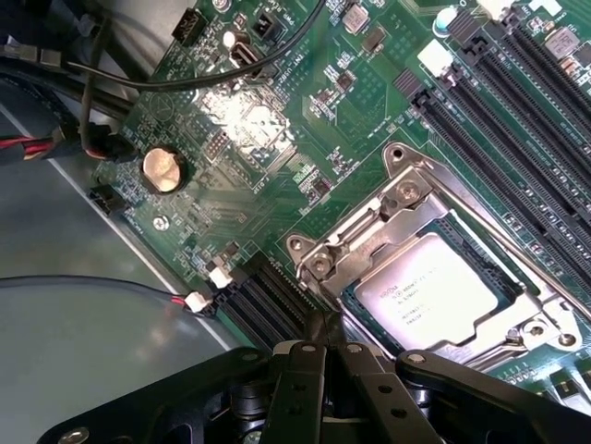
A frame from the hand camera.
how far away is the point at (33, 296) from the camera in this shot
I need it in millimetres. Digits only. 136
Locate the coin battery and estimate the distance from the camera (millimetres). (162, 169), 165 mm
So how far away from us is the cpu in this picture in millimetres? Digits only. 140
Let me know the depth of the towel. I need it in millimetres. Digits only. No towel in this image
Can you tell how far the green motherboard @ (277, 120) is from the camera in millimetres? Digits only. 146
